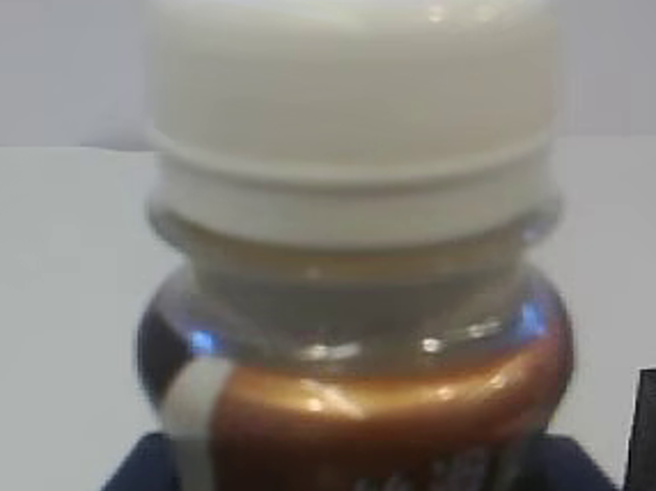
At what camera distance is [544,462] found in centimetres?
11.0

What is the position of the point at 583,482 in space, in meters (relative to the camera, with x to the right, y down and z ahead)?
(0.024, 0.022, 0.105)

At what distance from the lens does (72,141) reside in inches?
40.34

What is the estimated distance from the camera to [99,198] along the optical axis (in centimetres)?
92.2

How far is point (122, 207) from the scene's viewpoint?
0.90 m

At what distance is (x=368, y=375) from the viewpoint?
0.08 meters

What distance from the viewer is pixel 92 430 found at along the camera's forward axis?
597mm

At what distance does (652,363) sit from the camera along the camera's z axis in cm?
69.8

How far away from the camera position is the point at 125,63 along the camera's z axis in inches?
39.41

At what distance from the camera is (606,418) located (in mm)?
635
